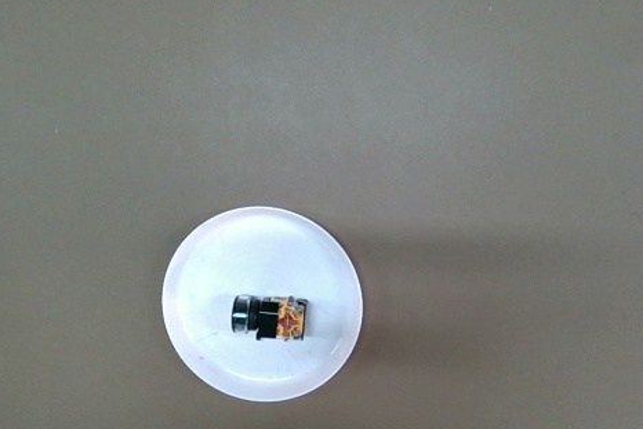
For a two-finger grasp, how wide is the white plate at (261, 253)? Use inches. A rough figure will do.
7 inches.
